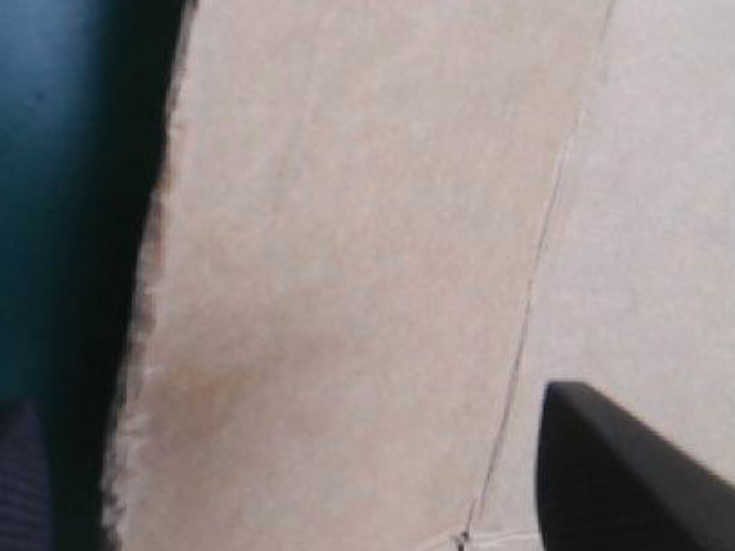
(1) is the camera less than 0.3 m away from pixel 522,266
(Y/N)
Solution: Y
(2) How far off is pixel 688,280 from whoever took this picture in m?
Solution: 0.217 m
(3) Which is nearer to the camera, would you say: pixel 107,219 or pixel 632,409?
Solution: pixel 107,219
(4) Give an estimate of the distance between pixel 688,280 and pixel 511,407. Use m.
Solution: 0.053 m
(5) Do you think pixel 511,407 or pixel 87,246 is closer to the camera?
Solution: pixel 87,246
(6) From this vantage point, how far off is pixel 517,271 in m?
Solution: 0.191 m
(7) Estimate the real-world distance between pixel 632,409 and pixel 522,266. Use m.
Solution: 0.054 m
